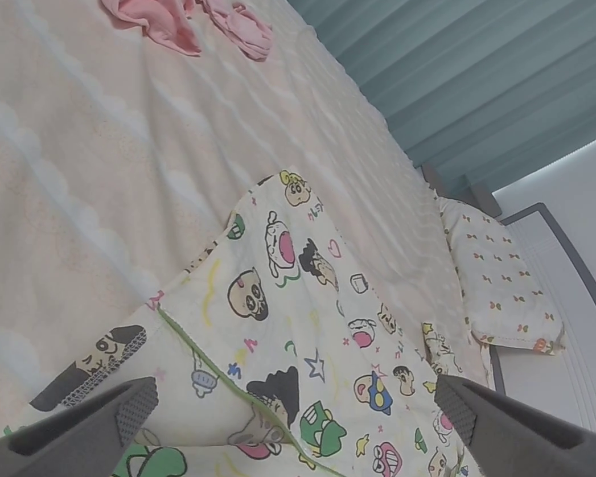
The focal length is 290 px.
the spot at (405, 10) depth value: 41.4 inches
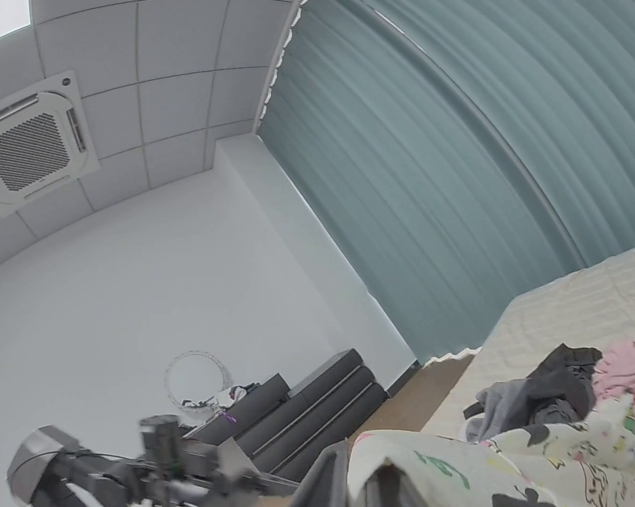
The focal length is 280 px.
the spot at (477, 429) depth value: 18.4 inches
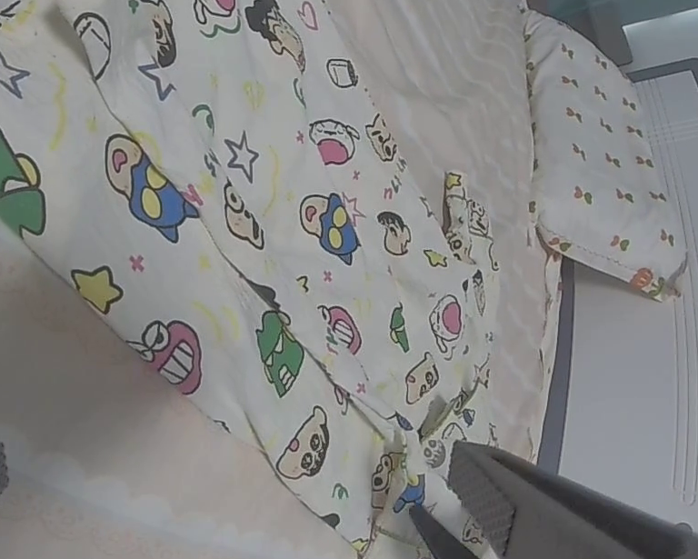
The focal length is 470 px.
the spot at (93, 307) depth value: 6.8 inches
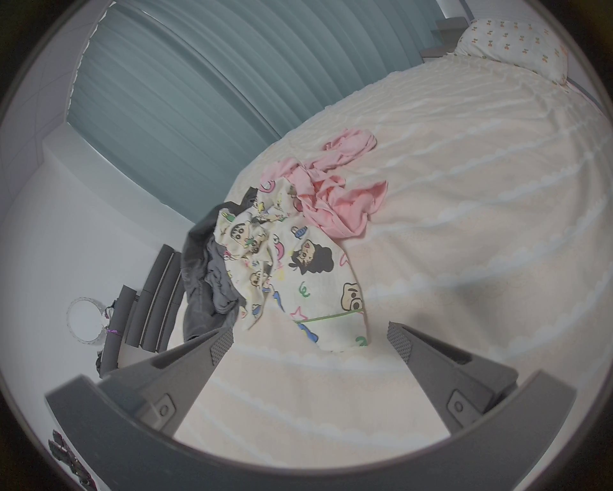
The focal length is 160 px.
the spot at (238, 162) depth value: 52.9 inches
